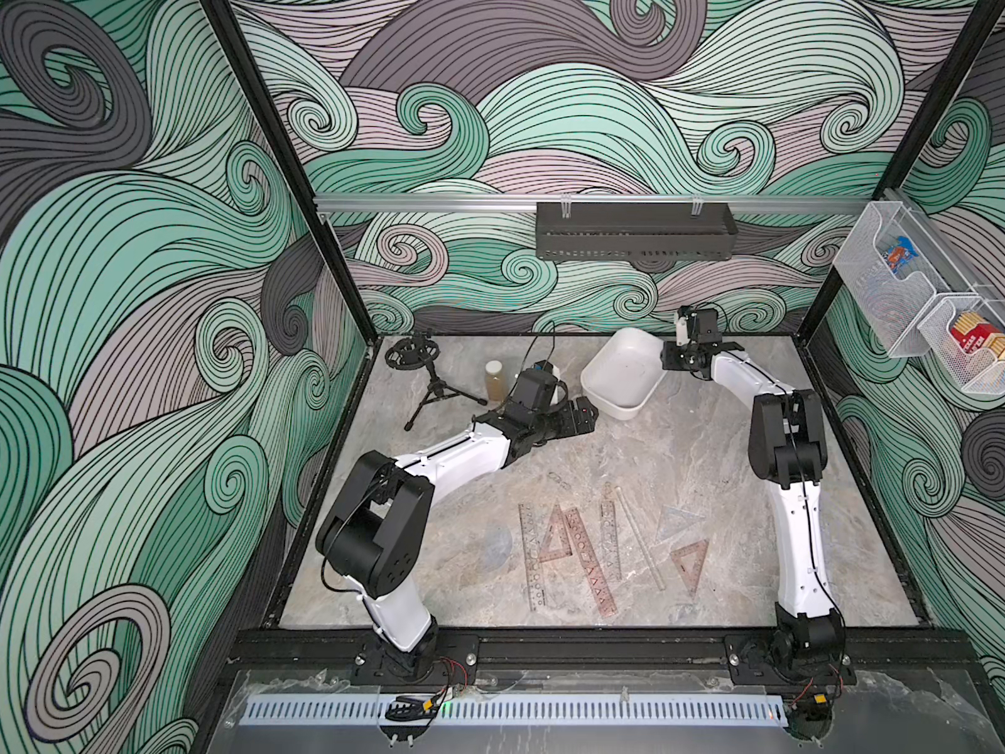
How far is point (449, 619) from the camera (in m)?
0.79
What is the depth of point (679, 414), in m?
1.08
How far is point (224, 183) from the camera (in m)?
0.75
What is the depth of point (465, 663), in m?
0.74
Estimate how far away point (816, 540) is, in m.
0.66
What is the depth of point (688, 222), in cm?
96.7
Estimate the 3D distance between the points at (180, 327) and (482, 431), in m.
0.47
